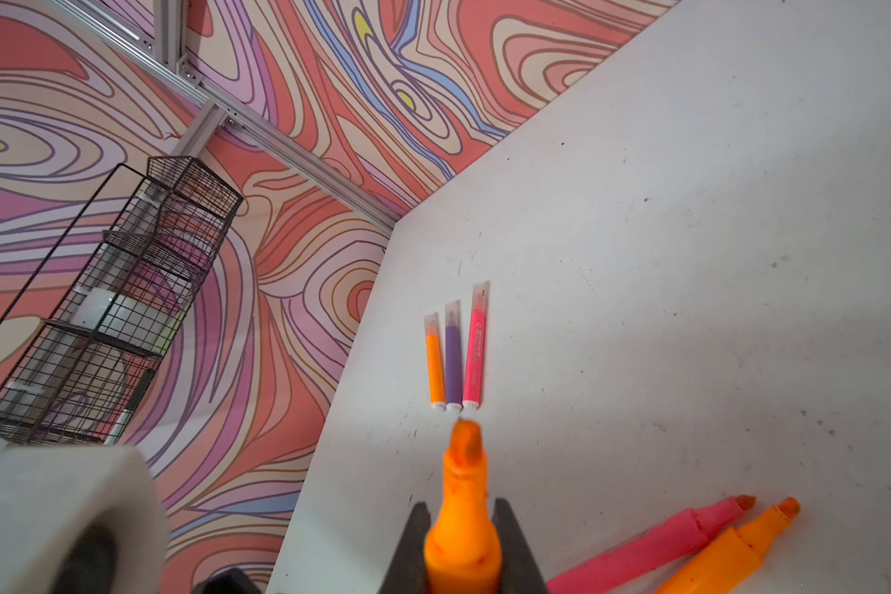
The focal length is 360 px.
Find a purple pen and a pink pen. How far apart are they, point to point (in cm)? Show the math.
Purple pen: pixel (453, 344), depth ≈ 40.3 cm
Pink pen: pixel (478, 315), depth ≈ 38.6 cm
Offset in the image plane ≈ 4.1 cm
Depth offset = 40.3 − 38.6 = 1.7 cm
Straight-line distance = √(offset in the image plane² + depth offset²) = √(4.1² + 1.7²) = 4.4 cm
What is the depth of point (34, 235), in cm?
50.9
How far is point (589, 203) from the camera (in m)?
0.335
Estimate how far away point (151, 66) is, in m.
0.611
